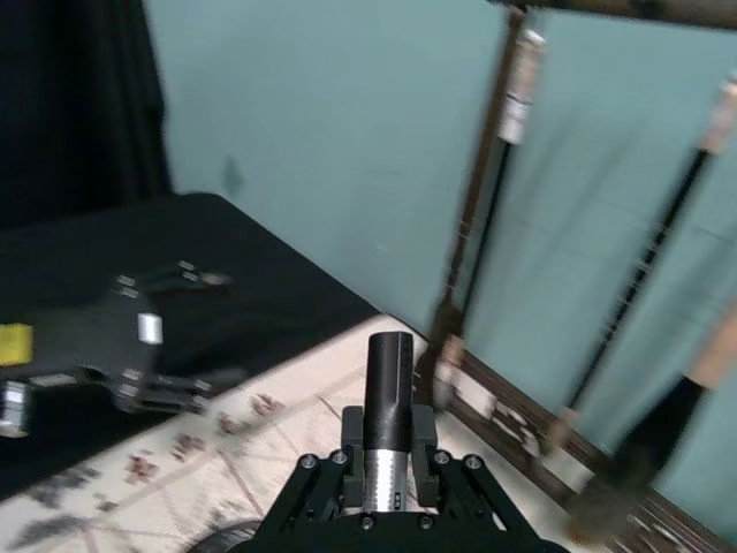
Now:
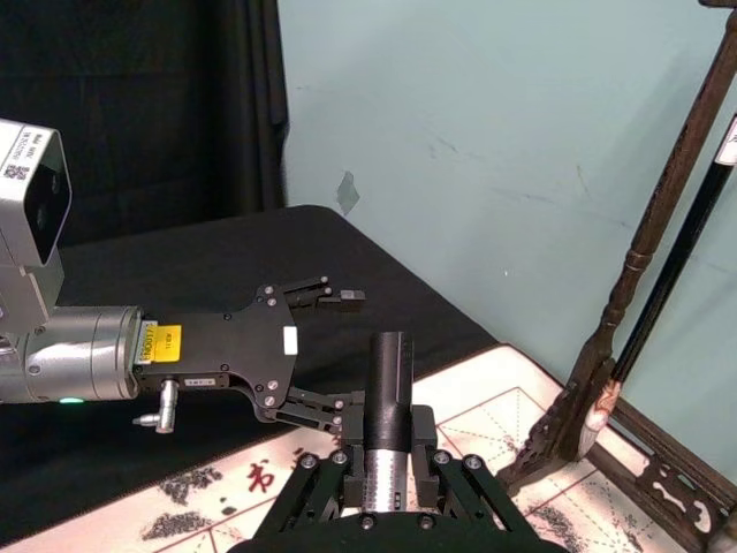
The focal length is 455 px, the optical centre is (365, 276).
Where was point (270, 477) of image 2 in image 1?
[152, 468]
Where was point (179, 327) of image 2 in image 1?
[27, 327]
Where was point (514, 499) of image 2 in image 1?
hidden
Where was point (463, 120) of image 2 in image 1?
[329, 102]
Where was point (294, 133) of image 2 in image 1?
[175, 118]
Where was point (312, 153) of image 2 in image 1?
[193, 138]
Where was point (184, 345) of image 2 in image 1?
[36, 344]
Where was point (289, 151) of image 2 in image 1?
[171, 137]
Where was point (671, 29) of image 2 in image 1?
[489, 19]
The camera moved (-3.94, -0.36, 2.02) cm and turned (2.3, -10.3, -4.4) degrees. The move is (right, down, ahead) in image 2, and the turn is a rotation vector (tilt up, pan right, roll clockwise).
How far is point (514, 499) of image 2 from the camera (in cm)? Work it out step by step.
Same point in image 1: hidden, so can't triangulate
Estimated depth ≈ 34.8 cm
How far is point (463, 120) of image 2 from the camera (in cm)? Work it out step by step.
Same point in image 1: (329, 102)
Lens distortion: small
Without the rotation = (329, 102) rotated by (-2.3, 10.3, 4.4) degrees = (424, 123)
Shift in x = 424 - 463 = -39 px
Pixels from centre = 424 - 365 = 59 px
Depth = (focal length × move right - pixels from centre × move ahead) / shift = (455 × (-3.94) - 59 × 2.02) / (-39) = (-1792.7 - 119.18) / (-39) = -1911.88 / (-39) = 49.0 cm
